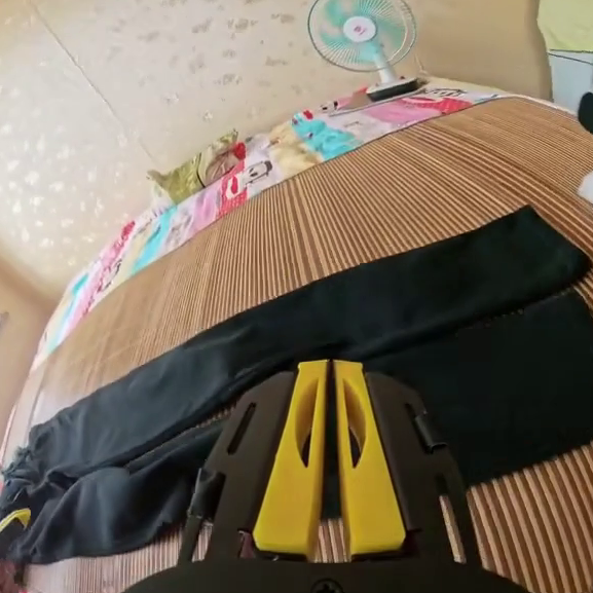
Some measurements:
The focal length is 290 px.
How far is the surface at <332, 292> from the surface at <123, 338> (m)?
0.540 metres
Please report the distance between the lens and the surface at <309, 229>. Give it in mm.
508 millimetres
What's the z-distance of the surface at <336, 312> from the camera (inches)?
12.8 inches
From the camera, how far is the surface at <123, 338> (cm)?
62.7 centimetres
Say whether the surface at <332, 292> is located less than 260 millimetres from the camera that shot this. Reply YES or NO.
NO
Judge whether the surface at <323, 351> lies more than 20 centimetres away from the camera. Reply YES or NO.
YES
